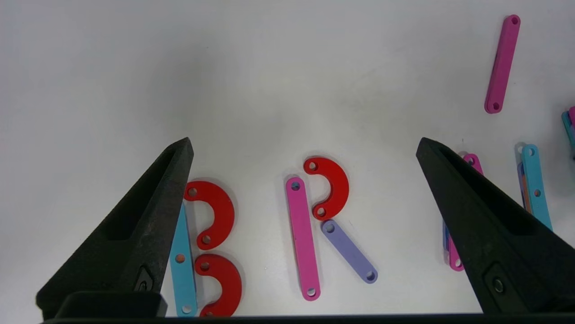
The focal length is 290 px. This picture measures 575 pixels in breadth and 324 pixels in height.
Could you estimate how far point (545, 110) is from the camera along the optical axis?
365mm

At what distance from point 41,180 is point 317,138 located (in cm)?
28.3

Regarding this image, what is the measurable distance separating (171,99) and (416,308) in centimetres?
35.7

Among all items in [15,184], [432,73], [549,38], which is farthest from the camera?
[549,38]

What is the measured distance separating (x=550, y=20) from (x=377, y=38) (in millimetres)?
243

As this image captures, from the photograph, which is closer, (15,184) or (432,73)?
(15,184)

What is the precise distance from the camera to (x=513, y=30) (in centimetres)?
35.7

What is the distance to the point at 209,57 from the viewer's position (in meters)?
0.311

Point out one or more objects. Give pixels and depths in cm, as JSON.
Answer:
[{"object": "purple strip", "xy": [350, 251], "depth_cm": 31.7}, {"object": "red curves", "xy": [218, 213], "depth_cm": 29.6}]

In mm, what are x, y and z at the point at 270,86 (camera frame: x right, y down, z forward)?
(-15, -81, 318)

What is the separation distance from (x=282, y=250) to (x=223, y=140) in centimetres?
13.3

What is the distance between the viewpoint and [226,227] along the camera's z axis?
0.973 feet

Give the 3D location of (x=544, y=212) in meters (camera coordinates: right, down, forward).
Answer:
(0.315, 0.064, 0.348)

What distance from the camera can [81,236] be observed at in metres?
0.285

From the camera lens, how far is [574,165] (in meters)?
0.367

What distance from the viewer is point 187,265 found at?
0.285 meters

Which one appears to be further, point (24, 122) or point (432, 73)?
point (432, 73)

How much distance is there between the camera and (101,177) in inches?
11.44
